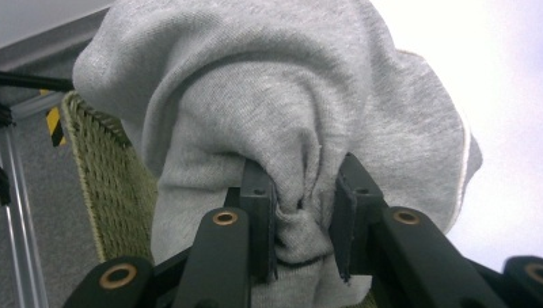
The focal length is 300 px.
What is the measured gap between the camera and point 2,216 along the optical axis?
0.99m

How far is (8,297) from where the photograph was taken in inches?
35.42

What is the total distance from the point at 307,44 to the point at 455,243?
367 mm

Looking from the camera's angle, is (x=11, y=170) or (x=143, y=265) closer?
(x=143, y=265)

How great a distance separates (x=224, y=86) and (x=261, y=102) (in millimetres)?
13

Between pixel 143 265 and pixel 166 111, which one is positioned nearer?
pixel 143 265

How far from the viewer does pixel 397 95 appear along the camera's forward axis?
0.321 feet

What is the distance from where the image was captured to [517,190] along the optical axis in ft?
1.22

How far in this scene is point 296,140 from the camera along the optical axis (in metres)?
0.08

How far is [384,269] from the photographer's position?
0.07 metres

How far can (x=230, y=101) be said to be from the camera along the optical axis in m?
0.09

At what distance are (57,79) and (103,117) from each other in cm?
102.5

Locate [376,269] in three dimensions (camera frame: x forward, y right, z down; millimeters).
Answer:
(74, 26, 29)

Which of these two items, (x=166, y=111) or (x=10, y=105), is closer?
(x=166, y=111)

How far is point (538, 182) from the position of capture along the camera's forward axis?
0.38 metres

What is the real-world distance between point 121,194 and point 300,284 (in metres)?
0.30

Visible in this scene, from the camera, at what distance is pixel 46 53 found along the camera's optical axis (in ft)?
4.20

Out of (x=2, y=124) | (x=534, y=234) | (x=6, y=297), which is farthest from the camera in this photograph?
(x=2, y=124)

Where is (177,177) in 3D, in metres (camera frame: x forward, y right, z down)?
(0.104, -0.033, 0.008)

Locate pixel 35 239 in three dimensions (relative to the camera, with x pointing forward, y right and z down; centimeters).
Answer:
(96.2, -77.1, 28.0)

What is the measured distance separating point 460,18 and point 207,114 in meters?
0.56

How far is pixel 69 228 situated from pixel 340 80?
3.798 feet

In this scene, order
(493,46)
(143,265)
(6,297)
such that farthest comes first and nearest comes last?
(6,297) → (493,46) → (143,265)
